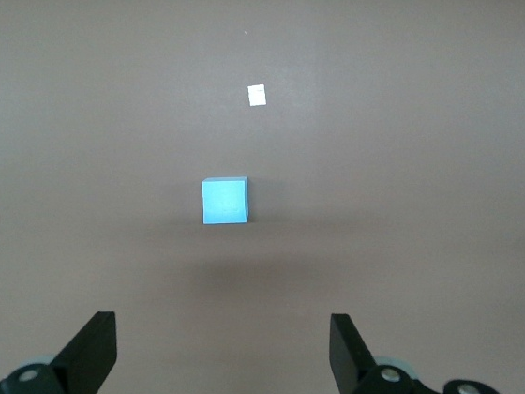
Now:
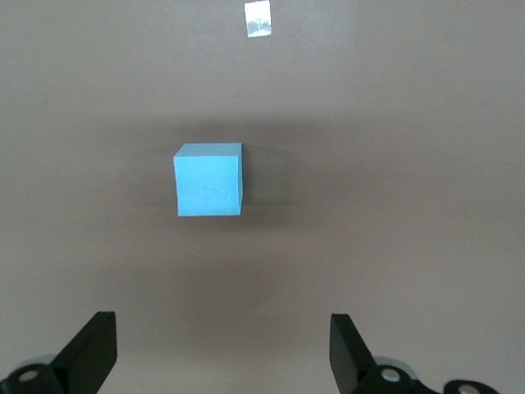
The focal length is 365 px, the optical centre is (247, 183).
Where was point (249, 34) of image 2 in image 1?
[251, 104]
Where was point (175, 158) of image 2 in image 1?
[203, 182]
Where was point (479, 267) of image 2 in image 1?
[430, 269]
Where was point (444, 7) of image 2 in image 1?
[377, 85]
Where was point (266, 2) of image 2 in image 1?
[262, 85]
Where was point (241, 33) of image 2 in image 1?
[246, 104]
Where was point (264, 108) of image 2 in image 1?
[262, 152]
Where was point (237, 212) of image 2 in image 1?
[244, 220]
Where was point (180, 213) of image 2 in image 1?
[205, 221]
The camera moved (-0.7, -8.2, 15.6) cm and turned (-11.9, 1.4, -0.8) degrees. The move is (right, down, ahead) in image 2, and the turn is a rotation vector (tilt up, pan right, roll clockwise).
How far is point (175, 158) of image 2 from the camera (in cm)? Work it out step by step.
Match in image 1: (203, 182)
Lens distortion: small
Corrected for the turn = (203, 182) rotated by (11.9, -1.4, 0.8) degrees = (193, 104)
Shift in y = 104 − 158 = -54 px
Pixels from centre = 104 − 183 = -79 px
Depth = (focal length × move down − pixels from centre × move ahead) ÷ shift = (365 × (-8.2) − (-79) × 15.6) ÷ (-54) = (-2993 − (-1232.4)) ÷ (-54) = -1760.6 ÷ (-54) = 32.6 cm
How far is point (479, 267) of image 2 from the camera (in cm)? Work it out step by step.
Match in image 1: (430, 269)
Lens distortion: small
Corrected for the turn = (430, 269) rotated by (11.9, -1.4, 0.8) degrees = (414, 193)
Shift in y = 193 − 267 = -74 px
Pixels from centre = 193 − 183 = 10 px
Depth = (focal length × move down − pixels from centre × move ahead) ÷ shift = (365 × (-8.2) − 10 × 15.6) ÷ (-74) = (-2993 − 156) ÷ (-74) = -3149 ÷ (-74) = 42.6 cm
